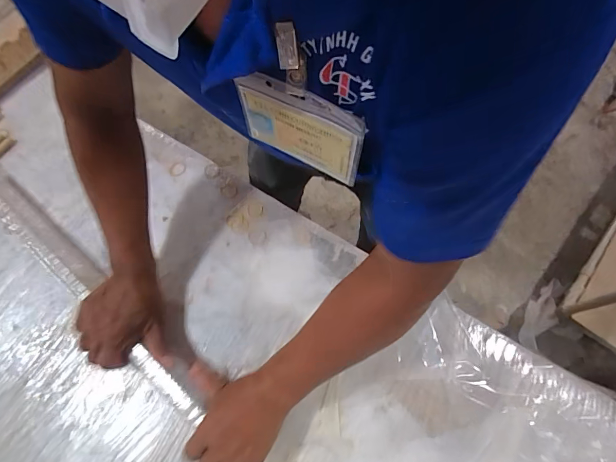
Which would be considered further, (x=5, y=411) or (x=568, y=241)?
(x=568, y=241)

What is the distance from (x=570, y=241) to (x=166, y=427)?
1491 mm

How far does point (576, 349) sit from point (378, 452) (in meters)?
1.173

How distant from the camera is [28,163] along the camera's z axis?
2.238 feet

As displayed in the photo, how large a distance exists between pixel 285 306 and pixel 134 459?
0.924ft

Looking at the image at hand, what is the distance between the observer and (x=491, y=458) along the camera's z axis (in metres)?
0.492

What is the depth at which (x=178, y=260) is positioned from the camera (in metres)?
0.609

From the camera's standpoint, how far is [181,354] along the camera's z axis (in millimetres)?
534

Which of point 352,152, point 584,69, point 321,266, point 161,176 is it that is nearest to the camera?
point 584,69

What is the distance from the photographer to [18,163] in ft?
2.237

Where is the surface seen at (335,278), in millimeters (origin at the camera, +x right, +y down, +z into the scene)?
(43, 74, 593)

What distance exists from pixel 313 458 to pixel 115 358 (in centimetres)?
29.4

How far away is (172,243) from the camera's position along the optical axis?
0.622 meters

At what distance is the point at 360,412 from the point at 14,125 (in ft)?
2.589

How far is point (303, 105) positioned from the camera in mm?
248

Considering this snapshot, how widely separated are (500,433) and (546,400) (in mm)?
83

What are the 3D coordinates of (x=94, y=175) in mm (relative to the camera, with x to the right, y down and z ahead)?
(-266, -69, 473)

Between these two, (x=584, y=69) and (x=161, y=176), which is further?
(x=161, y=176)

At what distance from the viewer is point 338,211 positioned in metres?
1.487

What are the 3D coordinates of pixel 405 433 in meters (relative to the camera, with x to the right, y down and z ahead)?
(0.131, 0.272, 0.508)

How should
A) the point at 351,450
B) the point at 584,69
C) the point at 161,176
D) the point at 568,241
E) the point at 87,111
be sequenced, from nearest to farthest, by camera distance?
the point at 584,69 < the point at 87,111 < the point at 351,450 < the point at 161,176 < the point at 568,241

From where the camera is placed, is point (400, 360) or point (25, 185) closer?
point (400, 360)

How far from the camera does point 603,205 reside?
1.462 m
